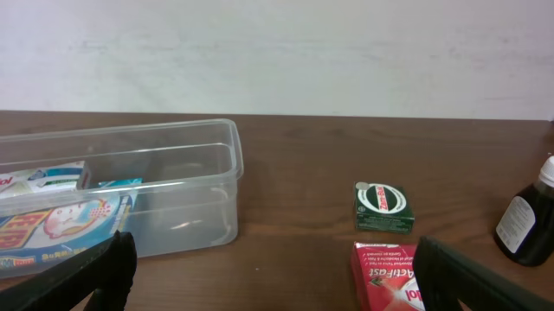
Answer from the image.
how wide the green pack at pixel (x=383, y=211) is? approx. 2.5in
